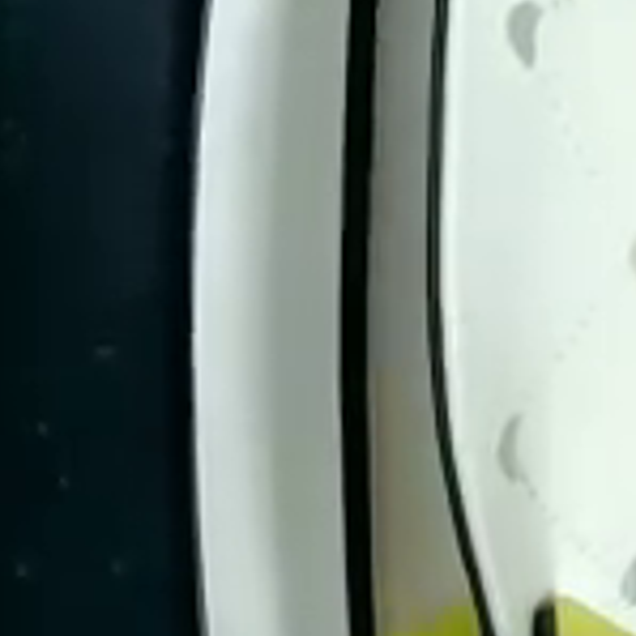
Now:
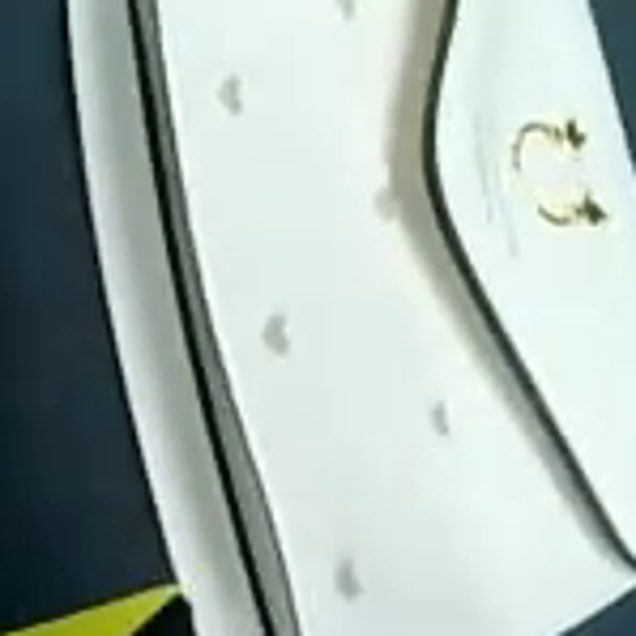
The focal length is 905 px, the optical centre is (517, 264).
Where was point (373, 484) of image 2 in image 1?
out of view
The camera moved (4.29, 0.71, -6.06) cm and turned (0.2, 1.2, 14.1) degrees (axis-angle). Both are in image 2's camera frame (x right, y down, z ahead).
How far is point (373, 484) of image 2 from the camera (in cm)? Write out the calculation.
Match in image 1: out of view, so can't triangulate
Depth ≈ 16.1 cm
